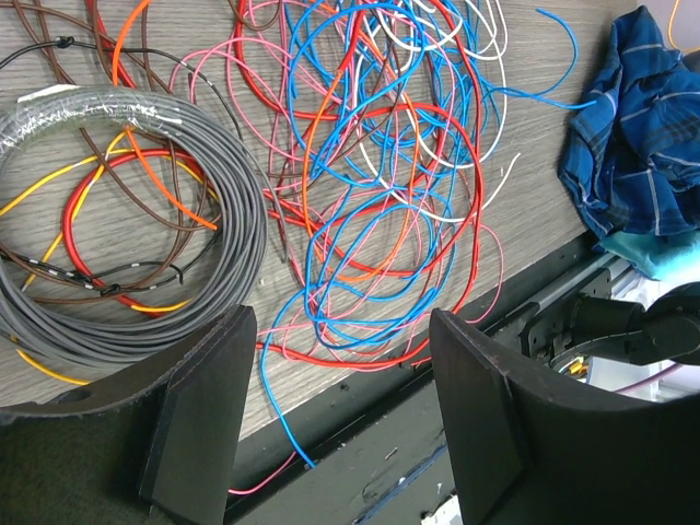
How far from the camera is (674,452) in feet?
0.14

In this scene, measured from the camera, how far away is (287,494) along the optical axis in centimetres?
25.1

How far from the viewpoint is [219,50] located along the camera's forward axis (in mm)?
207

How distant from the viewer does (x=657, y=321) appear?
1.233 ft

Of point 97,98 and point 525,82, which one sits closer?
point 97,98

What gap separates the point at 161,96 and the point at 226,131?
0.03 m

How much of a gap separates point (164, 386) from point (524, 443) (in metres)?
0.06

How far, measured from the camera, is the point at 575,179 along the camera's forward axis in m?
0.44

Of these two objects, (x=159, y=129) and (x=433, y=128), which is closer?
(x=159, y=129)

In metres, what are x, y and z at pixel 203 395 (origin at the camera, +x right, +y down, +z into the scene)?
(-0.033, 0.029, 0.095)

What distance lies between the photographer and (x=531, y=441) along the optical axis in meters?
0.07

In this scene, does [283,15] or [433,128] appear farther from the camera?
[433,128]

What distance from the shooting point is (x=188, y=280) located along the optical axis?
206 millimetres

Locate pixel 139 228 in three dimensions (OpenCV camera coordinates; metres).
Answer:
(-0.094, -0.016, 0.190)

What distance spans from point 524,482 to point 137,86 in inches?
7.94

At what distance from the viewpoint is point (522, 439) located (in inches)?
2.79

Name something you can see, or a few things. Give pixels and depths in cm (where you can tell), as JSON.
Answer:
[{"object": "cloth", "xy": [640, 143], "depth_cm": 44.4}, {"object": "cables", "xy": [377, 164]}]

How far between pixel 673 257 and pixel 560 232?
0.15 meters
